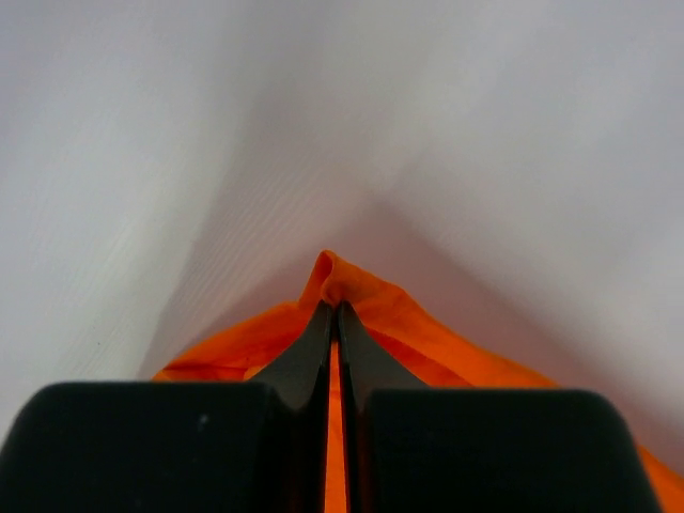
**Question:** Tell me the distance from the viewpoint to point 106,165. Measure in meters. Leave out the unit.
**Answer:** 0.240

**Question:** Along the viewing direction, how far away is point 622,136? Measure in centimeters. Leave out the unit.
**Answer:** 24.8

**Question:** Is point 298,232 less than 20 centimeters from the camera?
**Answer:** no

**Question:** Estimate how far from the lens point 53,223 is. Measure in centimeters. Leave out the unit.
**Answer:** 25.1

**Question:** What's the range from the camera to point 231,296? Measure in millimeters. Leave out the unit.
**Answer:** 274

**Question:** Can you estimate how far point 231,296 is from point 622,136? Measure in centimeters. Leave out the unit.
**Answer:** 26.1

